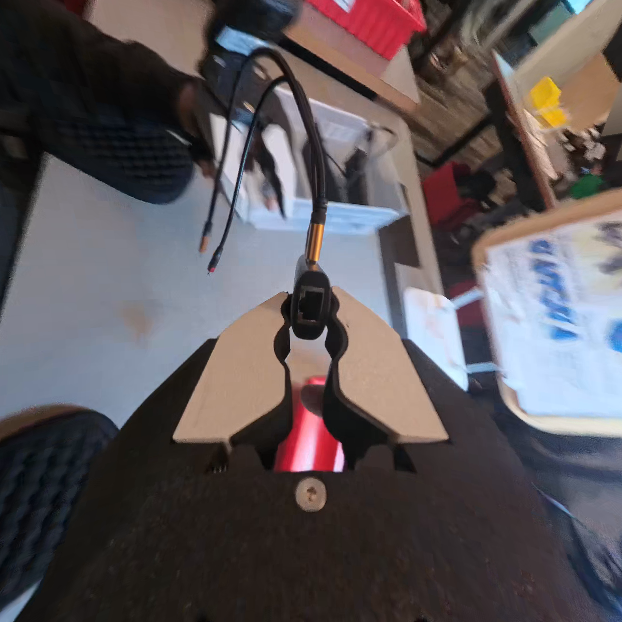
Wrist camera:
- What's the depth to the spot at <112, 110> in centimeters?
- Depth: 31.9 centimetres.
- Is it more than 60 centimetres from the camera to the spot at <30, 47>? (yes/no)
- no
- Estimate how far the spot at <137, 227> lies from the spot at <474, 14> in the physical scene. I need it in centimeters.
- Estimated: 406.5 centimetres.
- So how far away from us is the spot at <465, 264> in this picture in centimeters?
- Maybe 209.2 centimetres.
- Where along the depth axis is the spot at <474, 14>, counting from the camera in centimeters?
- It's about 259.5 centimetres away.
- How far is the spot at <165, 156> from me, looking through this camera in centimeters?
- About 38.6 centimetres.
